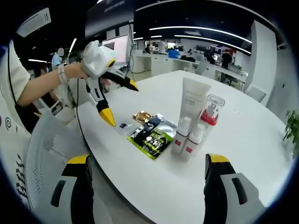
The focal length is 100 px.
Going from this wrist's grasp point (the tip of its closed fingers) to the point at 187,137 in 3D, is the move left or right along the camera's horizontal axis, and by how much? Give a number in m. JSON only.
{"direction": "right", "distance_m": 0.074}

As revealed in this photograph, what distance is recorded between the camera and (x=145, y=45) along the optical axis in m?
4.601

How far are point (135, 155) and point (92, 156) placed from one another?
0.135m

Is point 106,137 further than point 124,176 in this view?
Yes

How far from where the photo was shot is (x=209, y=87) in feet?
0.521

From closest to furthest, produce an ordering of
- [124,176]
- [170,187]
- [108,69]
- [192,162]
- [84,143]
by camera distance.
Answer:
[170,187]
[124,176]
[192,162]
[108,69]
[84,143]

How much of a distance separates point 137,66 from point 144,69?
0.991 ft

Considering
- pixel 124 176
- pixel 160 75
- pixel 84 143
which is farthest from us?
pixel 160 75

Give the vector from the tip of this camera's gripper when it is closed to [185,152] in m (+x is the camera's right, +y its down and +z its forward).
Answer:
(0.080, 0.042, 0.084)

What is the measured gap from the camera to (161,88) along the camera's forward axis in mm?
608

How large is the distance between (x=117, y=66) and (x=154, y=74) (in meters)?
2.556

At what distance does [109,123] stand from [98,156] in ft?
0.380

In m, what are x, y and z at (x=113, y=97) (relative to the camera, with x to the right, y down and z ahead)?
(-0.198, -0.089, 0.536)

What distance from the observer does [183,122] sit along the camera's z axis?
0.193 metres

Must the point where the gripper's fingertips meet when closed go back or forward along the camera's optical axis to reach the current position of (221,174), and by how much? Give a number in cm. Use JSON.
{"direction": "back", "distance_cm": 7.2}

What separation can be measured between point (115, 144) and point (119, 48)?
68.1cm

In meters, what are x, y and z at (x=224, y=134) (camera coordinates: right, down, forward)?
(0.289, 0.084, 0.286)

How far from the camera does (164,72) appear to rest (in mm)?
2664

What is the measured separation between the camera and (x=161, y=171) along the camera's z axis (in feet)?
0.693

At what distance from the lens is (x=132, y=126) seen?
341mm

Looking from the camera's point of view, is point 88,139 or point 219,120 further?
point 219,120

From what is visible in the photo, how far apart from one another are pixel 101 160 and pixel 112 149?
0.047 metres

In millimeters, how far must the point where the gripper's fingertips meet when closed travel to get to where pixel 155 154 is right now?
136

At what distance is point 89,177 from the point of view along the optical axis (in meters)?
0.062

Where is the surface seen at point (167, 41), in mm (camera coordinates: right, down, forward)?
(1019, -3827, 4241)

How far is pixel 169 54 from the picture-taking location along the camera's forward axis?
2.435m
